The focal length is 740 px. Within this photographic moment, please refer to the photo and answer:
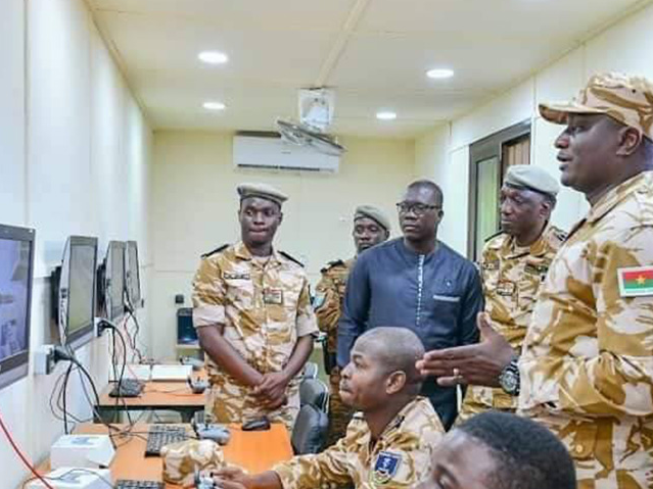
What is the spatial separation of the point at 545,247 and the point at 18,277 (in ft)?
6.73

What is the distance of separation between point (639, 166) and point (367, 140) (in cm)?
661

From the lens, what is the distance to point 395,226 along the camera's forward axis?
856cm

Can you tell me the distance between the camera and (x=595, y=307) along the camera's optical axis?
1529mm

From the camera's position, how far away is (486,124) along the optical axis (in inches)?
225

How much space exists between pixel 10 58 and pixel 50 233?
0.75 meters

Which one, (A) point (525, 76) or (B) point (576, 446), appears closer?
(B) point (576, 446)

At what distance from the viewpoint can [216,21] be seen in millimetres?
3840

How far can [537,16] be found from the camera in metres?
3.57

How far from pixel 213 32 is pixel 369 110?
2.60 meters

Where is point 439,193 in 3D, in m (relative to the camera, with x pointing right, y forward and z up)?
(0.51, 3.30, 0.23)

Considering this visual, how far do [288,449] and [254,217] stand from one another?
119 cm

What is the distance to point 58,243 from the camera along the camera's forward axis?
9.42 feet

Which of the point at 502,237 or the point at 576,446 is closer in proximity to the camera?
the point at 576,446

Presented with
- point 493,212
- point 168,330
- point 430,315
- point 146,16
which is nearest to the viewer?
point 430,315

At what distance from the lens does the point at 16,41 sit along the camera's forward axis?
90.3 inches

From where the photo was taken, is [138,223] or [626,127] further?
[138,223]

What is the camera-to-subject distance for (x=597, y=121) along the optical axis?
5.43ft

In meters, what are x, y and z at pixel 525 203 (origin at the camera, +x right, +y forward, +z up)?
(0.84, 3.09, 0.17)

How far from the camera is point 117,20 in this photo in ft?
12.8

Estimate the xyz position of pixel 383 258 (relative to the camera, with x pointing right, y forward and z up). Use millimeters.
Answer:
(253, 3235, -63)

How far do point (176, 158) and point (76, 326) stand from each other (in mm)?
5332

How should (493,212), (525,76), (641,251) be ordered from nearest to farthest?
1. (641,251)
2. (525,76)
3. (493,212)
